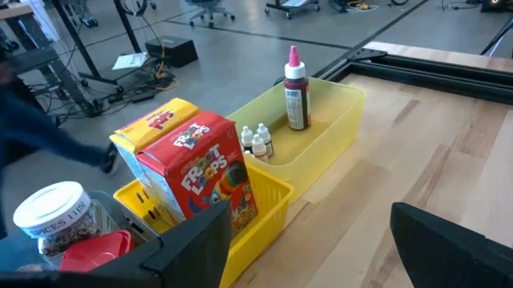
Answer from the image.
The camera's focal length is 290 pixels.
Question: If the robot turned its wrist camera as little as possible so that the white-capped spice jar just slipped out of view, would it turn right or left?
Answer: Right

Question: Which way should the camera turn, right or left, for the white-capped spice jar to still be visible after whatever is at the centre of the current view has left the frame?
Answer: Left

